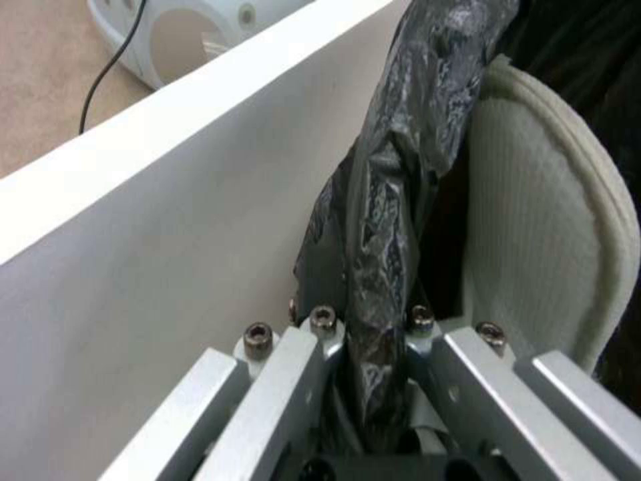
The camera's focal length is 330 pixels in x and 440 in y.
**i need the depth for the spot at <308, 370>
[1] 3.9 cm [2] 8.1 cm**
[2]

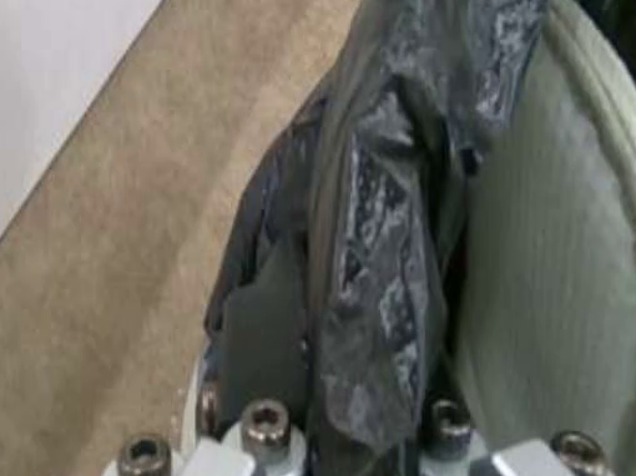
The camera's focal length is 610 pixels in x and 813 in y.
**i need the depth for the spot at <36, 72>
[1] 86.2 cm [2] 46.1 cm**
[2]

